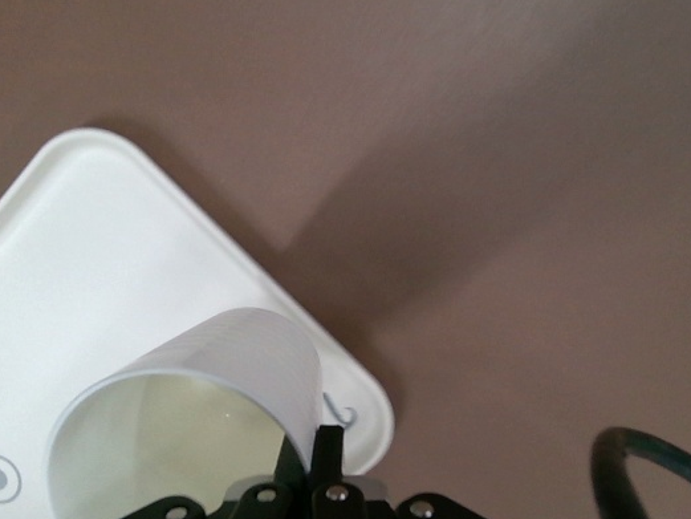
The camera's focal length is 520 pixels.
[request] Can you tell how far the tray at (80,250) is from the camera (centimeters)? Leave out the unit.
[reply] 25.5
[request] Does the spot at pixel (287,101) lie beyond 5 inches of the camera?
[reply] yes
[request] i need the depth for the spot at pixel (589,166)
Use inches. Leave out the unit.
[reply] 9.2
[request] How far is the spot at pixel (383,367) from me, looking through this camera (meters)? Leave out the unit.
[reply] 0.263
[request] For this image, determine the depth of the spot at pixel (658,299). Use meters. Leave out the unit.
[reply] 0.245
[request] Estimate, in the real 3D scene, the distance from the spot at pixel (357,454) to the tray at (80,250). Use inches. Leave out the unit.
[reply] 6.9
